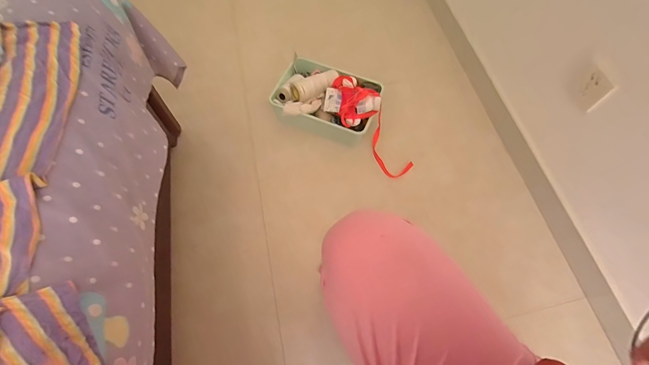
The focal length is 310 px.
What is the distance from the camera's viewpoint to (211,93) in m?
1.069

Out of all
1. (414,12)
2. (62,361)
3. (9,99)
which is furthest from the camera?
(414,12)

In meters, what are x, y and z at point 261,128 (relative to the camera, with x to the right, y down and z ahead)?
(-0.204, -0.175, 1.009)

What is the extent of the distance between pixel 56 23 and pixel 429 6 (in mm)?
1203

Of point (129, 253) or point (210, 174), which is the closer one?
point (129, 253)

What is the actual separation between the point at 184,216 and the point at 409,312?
0.716m

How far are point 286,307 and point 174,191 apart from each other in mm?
453

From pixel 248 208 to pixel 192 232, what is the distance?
16.2 centimetres

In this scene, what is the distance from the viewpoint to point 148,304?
1.538 ft

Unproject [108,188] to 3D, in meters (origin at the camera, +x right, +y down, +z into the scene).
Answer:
(-0.304, 0.008, 0.441)

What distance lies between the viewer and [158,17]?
4.279ft

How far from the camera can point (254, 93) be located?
1.059 meters

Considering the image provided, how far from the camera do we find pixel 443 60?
114.2 centimetres

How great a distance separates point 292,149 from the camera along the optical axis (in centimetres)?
96.7

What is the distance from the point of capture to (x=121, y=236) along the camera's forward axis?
0.439 m

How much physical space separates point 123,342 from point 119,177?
229 millimetres

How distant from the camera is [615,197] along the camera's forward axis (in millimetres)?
684

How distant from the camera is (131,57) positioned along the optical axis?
0.596 m

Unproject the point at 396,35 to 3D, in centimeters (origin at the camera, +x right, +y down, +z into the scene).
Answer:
(27.4, -56.0, 119.8)

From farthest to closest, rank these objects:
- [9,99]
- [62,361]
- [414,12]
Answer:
[414,12], [9,99], [62,361]

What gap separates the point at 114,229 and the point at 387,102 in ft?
2.955

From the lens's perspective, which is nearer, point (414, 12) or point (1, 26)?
point (1, 26)

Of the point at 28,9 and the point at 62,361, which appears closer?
the point at 62,361
